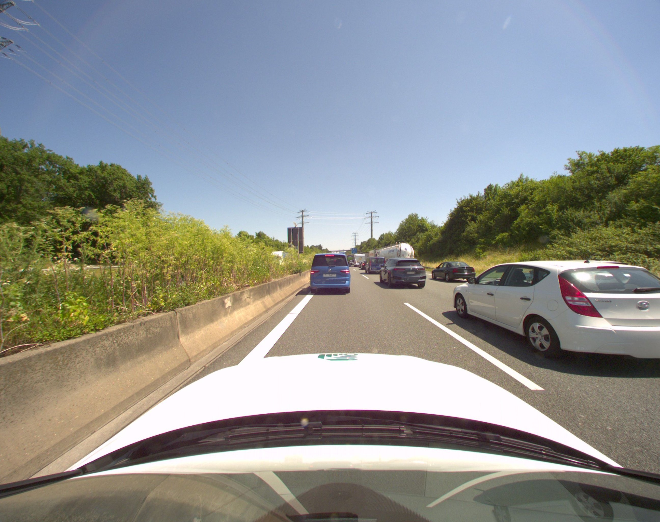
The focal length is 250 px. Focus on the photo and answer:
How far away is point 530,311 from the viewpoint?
4.02 metres

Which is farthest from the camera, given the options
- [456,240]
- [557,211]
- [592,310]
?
[456,240]

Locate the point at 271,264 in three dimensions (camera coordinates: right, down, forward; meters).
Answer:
(-2.46, 0.21, 9.65)

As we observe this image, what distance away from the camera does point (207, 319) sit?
4.64 metres

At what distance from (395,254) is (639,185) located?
21.2m

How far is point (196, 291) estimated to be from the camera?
15.1ft

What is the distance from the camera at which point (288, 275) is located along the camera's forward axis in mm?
12615

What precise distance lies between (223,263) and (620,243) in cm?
2325

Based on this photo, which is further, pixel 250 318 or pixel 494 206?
pixel 494 206

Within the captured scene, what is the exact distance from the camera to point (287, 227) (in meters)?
20.2

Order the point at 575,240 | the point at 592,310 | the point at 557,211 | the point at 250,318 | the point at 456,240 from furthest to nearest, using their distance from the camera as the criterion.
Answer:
1. the point at 456,240
2. the point at 557,211
3. the point at 575,240
4. the point at 250,318
5. the point at 592,310

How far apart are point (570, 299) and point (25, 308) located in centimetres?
652

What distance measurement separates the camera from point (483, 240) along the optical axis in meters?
34.6

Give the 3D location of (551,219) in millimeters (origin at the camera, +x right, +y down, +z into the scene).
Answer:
(22315, -4073, 25406)

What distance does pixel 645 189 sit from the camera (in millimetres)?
18460

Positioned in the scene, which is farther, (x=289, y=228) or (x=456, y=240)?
(x=456, y=240)

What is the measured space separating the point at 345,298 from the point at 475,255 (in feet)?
101

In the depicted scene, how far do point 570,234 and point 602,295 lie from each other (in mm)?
25790

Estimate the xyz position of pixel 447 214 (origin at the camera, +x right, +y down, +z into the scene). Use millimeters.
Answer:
(21734, -8462, 47469)

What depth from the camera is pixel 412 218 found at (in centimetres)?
7384

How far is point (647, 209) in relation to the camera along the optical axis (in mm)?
17127

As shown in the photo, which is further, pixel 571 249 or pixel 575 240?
pixel 575 240

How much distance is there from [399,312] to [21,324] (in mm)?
7051
